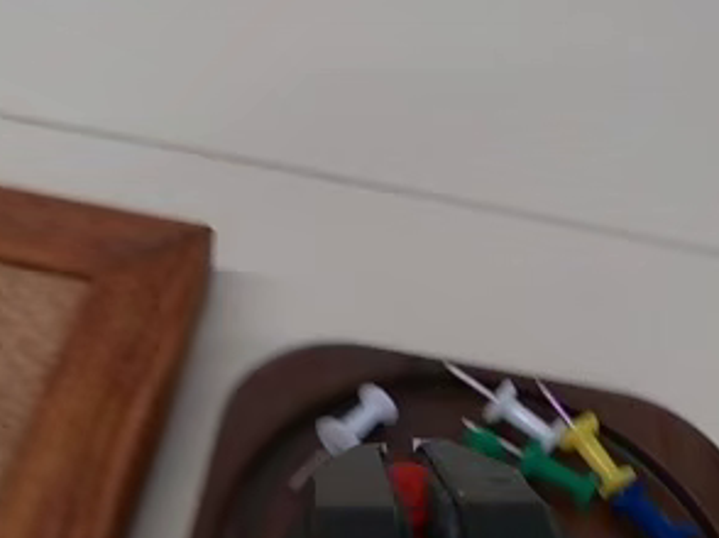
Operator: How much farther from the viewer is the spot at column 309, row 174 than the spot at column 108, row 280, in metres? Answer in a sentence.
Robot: Relative to the camera, the spot at column 309, row 174 is deeper than the spot at column 108, row 280 by 0.056 meters.
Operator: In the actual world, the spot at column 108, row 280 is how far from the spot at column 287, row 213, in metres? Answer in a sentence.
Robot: Measured point to point, the spot at column 108, row 280 and the spot at column 287, row 213 are 0.055 meters apart.
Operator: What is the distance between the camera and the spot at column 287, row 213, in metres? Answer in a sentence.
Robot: The spot at column 287, row 213 lies at roughly 0.218 meters from the camera.
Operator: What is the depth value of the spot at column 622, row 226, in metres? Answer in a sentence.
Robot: The range from the camera to the spot at column 622, row 226 is 0.236 meters.
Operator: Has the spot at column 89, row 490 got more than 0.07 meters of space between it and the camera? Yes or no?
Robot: Yes.
